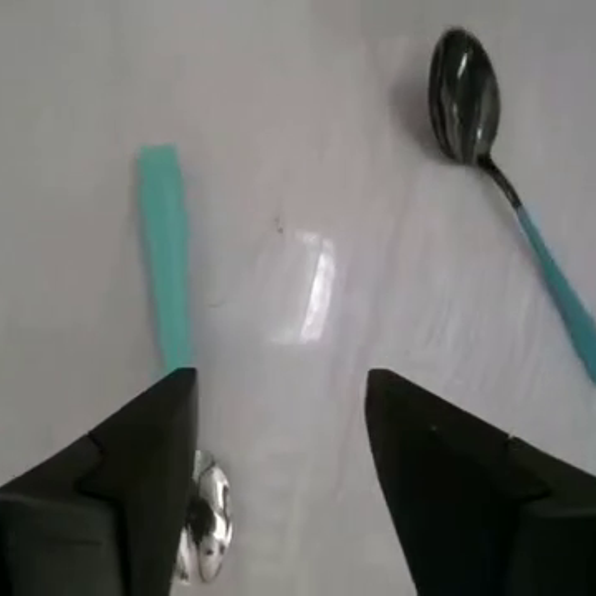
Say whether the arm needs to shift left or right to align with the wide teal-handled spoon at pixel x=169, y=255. left
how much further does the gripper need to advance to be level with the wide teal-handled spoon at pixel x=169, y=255 about 141 millimeters
